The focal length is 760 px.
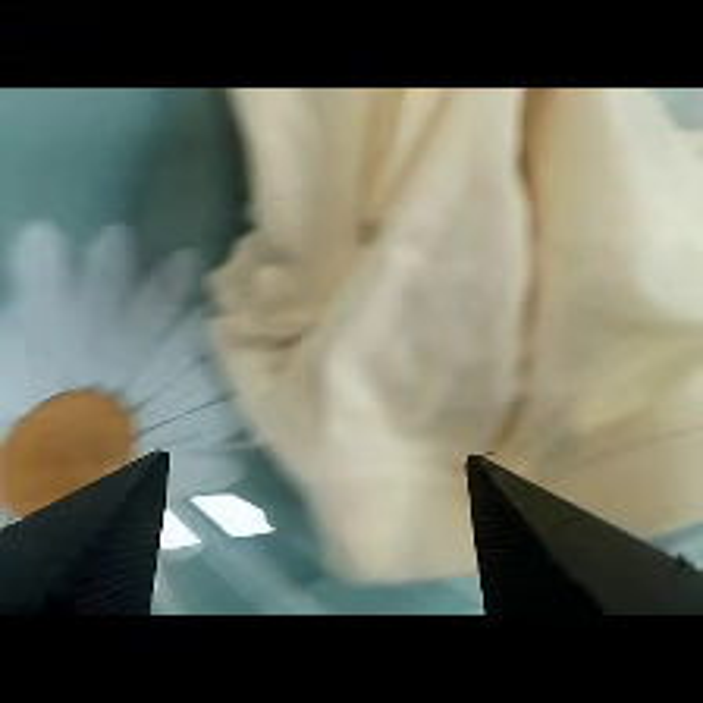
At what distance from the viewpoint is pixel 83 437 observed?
204mm

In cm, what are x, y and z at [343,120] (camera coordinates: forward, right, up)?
(22.7, 0.5, 7.3)

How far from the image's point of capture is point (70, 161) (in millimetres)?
180

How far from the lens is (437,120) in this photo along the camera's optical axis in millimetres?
250

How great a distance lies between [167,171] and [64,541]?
13.2cm

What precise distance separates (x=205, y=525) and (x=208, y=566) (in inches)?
0.66

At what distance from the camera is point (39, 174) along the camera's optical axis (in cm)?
17.6

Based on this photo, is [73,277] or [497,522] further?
[73,277]

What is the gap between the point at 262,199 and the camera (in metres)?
0.217

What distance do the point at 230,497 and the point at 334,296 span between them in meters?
0.074

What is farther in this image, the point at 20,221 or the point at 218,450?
the point at 218,450

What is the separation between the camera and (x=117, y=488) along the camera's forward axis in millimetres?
102

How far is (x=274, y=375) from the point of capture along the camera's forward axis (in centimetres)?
24.1

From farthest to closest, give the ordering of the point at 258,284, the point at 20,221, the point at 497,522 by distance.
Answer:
1. the point at 258,284
2. the point at 20,221
3. the point at 497,522

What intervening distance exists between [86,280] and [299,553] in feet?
0.446

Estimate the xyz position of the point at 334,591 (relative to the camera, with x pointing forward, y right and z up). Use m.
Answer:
(0.299, 0.003, -0.090)

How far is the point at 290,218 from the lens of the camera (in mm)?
226

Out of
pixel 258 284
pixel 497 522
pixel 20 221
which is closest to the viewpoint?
pixel 497 522

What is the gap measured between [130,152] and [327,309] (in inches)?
3.30

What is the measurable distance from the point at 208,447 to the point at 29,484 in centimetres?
5.5

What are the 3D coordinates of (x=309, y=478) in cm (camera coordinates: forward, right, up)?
(26.3, -0.6, -4.0)

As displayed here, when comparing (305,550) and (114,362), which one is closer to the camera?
(114,362)

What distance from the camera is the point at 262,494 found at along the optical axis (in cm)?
25.5
